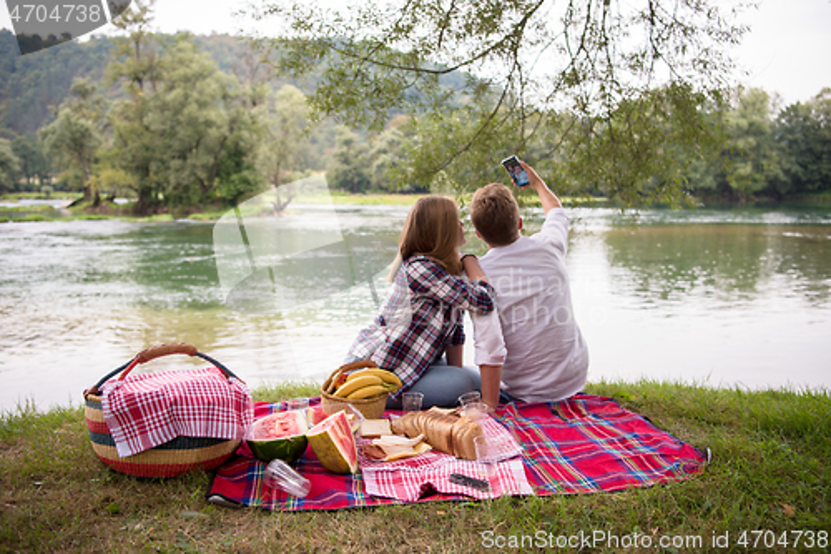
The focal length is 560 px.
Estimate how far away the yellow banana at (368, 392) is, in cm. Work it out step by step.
Endpoints: (347, 397), (389, 389)
True size ≈ 23.2 cm
Size in the image = sqrt((389 - 347)^2 + (397 - 389)^2) = 43 px
Depth = focal length * true size / size in the image = 560 * 23.2 / 43 = 302.1 cm
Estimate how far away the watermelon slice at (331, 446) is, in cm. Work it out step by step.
Endpoints: (333, 414), (353, 473)
True size ≈ 29.4 cm
Size in the image = sqrt((353 - 333)^2 + (473 - 414)^2) = 62 px
Depth = focal length * true size / size in the image = 560 * 29.4 / 62 = 265.5 cm
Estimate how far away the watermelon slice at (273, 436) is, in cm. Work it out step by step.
Endpoints: (246, 441), (307, 441)
True size ≈ 29.8 cm
Size in the image = 307 - 246 = 61 px
Depth = focal length * true size / size in the image = 560 * 29.8 / 61 = 273.6 cm
